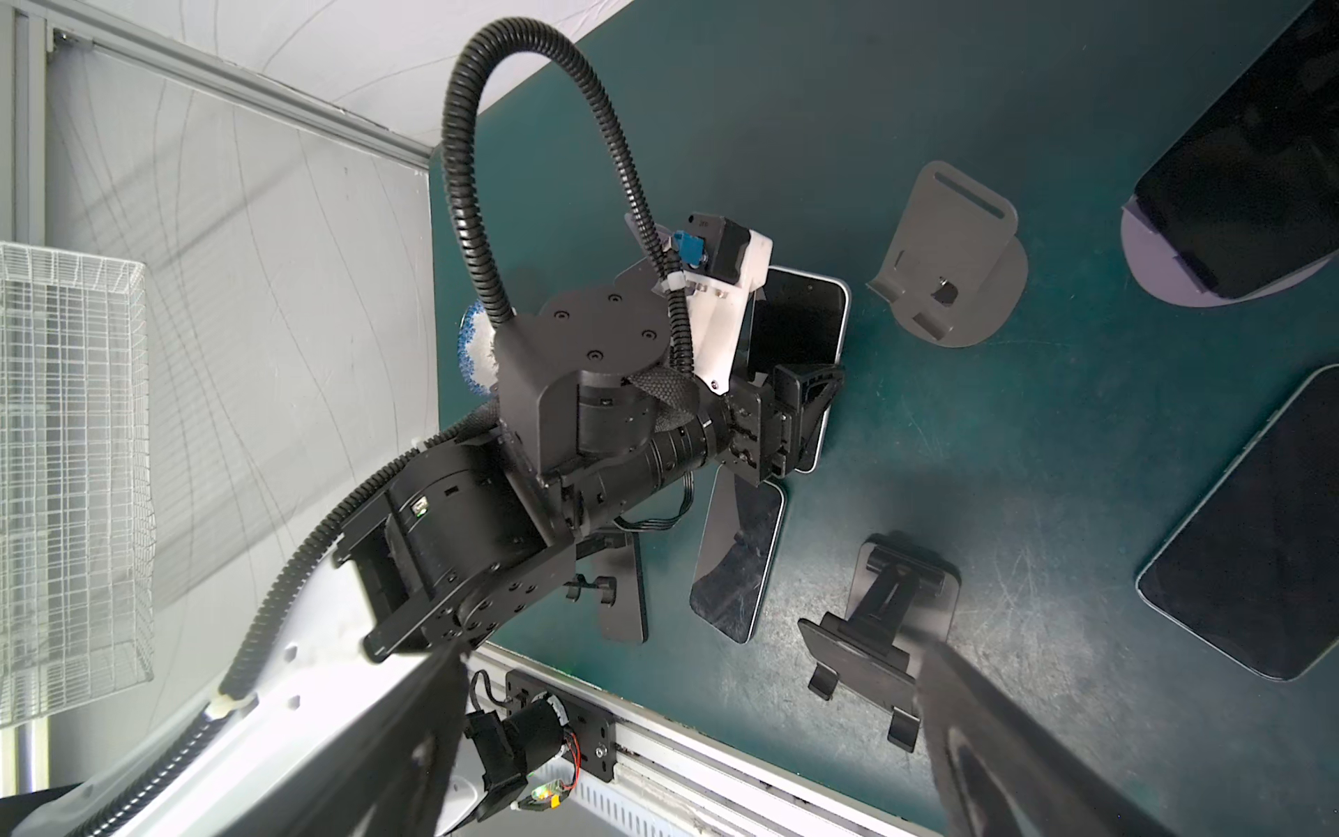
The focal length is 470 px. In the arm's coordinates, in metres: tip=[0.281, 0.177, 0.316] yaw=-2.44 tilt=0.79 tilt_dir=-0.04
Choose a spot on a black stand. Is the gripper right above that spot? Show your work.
Black stand: at (904, 591)
Going straight down, the gripper lands at: (943, 499)
Error right in the picture ≈ -0.017 m
Error up in the picture ≈ -0.053 m
Picture right, in the arm's axes = (cos(yaw), sin(yaw)) = (cos(-2.44), sin(-2.44)) = (-0.764, -0.645)
Picture up, in the arm's axes = (-sin(yaw), cos(yaw)) = (0.645, -0.764)
Move = error right * picture right + error up * picture up = -0.017 * (-0.764, -0.645) + (-0.053) * (0.645, -0.764) = (-0.021, 0.051) m
Goal = tip + move = (0.281, 0.177) + (-0.021, 0.051) = (0.260, 0.228) m
Length of the move = sqrt((-0.021)^2 + 0.051^2) = 0.055 m
Lined up (within 0.02 m)? 0.055 >= 0.02, so no
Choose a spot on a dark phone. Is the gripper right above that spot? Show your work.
Dark phone: at (802, 303)
Going straight down, the gripper lands at: (943, 499)
Error right in the picture ≈ -0.084 m
Error up in the picture ≈ 0.135 m
Picture right, in the arm's axes = (cos(yaw), sin(yaw)) = (cos(-2.44), sin(-2.44)) = (-0.764, -0.645)
Picture up, in the arm's axes = (-sin(yaw), cos(yaw)) = (0.645, -0.764)
Move = error right * picture right + error up * picture up = -0.084 * (-0.764, -0.645) + 0.135 * (0.645, -0.764) = (0.151, -0.049) m
Goal = tip + move = (0.281, 0.177) + (0.151, -0.049) = (0.432, 0.128) m
Length of the move = sqrt(0.151^2 + (-0.049)^2) = 0.159 m
Lined up (within 0.02 m)? 0.159 >= 0.02, so no
